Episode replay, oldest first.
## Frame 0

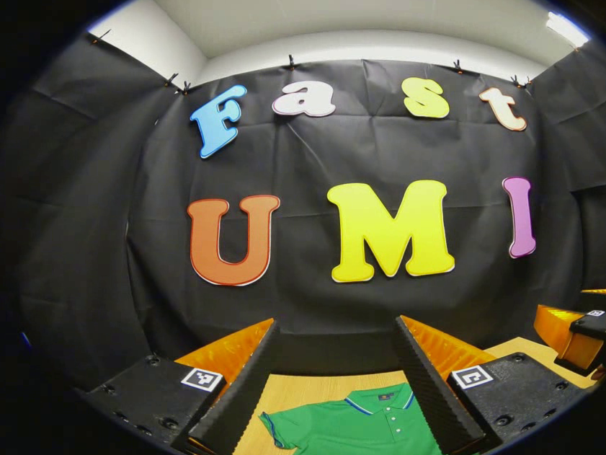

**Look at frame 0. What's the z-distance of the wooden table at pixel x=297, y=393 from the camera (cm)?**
The camera is 45.5 centimetres from the wooden table at pixel x=297, y=393.

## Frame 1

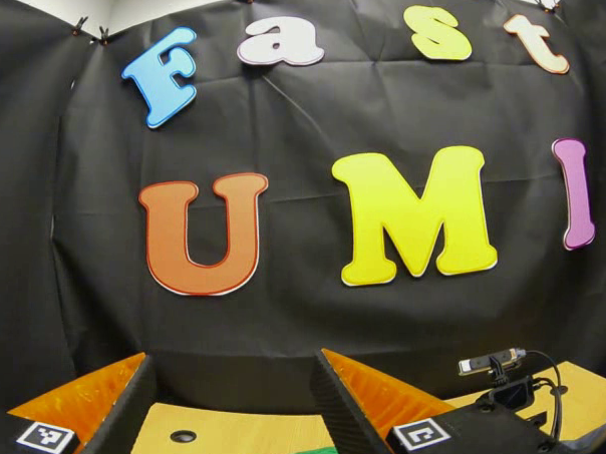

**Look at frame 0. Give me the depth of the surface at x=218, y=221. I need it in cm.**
68.4 centimetres or so.

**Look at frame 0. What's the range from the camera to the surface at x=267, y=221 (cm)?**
I'd say 64.8 centimetres.

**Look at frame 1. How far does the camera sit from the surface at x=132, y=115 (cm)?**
The depth is 79.2 centimetres.

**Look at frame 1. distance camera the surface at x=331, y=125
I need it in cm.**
The surface at x=331, y=125 sits about 69.7 centimetres away.

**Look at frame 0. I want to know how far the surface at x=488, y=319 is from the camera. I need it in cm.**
Somewhere near 45.3 centimetres.

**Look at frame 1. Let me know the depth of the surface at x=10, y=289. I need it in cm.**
Depth: 49.5 centimetres.

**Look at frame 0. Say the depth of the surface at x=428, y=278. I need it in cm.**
Maybe 52.2 centimetres.

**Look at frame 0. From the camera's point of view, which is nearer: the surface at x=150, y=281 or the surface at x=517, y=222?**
That would be the surface at x=517, y=222.

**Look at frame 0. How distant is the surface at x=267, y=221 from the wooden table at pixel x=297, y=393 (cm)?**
It comes to 54.8 centimetres.

